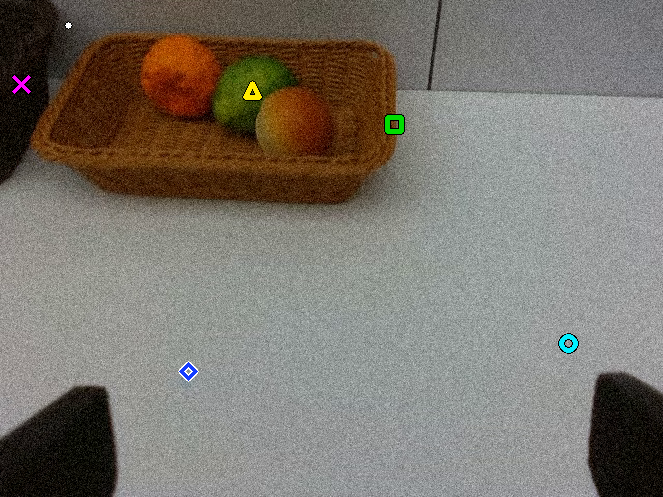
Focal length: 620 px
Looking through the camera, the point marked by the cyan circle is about 0.456 meters away.
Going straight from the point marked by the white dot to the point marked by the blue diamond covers 0.415 meters.
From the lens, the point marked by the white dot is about 0.648 meters away.
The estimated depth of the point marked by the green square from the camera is 0.533 meters.
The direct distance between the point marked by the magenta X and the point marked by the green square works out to 0.323 meters.
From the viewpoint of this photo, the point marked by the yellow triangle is 0.564 meters away.
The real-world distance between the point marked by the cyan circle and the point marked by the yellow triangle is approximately 0.340 meters.
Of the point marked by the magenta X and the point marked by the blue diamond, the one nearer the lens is the point marked by the blue diamond.
